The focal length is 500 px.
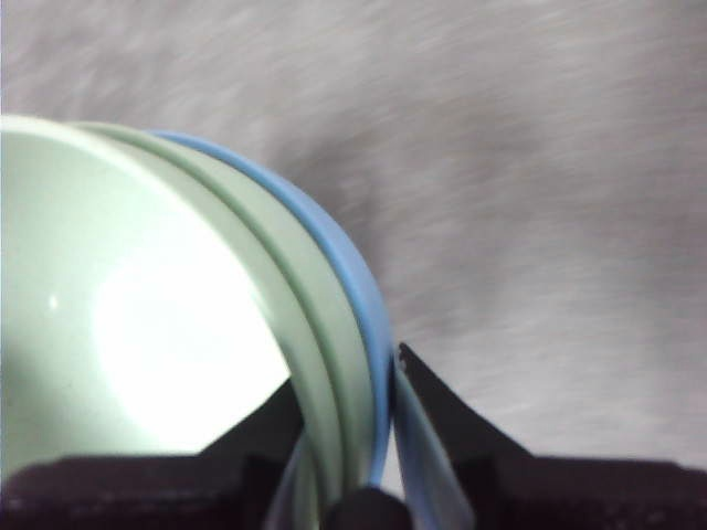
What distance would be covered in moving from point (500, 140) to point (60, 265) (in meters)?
0.172

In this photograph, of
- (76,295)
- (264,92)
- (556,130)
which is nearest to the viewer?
(76,295)

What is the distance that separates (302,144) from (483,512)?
21.5 cm

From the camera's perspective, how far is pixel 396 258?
0.226 metres

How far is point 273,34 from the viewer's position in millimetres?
267

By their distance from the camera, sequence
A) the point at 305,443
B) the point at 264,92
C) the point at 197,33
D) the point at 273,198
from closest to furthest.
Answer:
1. the point at 305,443
2. the point at 273,198
3. the point at 264,92
4. the point at 197,33

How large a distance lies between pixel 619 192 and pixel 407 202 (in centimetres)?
8.6

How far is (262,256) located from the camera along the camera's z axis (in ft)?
0.312

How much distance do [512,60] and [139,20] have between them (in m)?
0.229

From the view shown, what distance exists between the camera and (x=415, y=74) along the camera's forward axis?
0.763 ft

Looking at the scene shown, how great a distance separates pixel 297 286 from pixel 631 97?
170mm

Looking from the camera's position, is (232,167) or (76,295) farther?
(76,295)

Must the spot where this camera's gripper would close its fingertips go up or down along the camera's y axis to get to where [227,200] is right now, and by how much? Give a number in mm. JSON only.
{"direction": "up", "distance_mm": 39}

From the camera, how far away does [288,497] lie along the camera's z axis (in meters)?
0.077

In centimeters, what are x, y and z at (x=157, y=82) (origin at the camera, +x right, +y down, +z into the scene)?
(-12.1, -10.7, 29.6)

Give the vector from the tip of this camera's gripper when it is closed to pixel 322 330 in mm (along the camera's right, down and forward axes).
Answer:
(-8, -13, -36)

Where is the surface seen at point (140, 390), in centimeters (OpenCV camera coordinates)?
(-7.3, 4.2, 16.4)

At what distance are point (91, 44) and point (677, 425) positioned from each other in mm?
379

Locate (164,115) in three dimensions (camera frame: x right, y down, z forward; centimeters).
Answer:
(-11.5, -8.6, 29.1)

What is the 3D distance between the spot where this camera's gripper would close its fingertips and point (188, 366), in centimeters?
6.2

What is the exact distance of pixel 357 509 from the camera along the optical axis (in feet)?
0.225

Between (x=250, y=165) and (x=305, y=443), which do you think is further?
(x=250, y=165)

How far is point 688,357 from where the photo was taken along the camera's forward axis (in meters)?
0.182

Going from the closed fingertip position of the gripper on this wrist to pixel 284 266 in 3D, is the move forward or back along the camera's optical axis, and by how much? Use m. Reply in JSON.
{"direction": "back", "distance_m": 0.036}

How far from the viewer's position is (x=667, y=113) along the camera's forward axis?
192 mm

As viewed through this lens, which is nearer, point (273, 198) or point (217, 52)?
point (273, 198)

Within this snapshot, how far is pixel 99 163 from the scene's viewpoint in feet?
0.427
